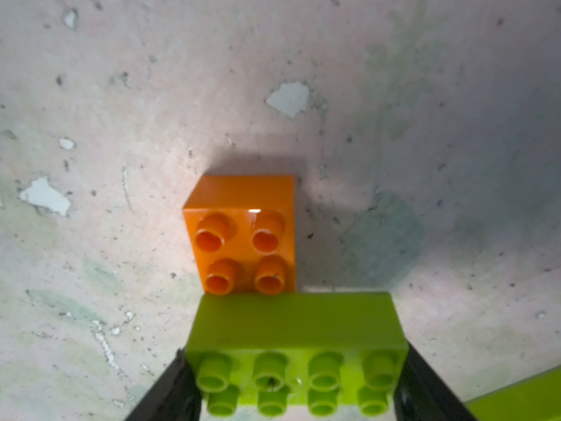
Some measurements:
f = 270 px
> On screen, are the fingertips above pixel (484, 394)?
yes
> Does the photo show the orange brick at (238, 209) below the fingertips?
no
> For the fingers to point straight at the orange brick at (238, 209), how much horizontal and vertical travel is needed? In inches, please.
left: 0.6 inches, up: 2.0 inches
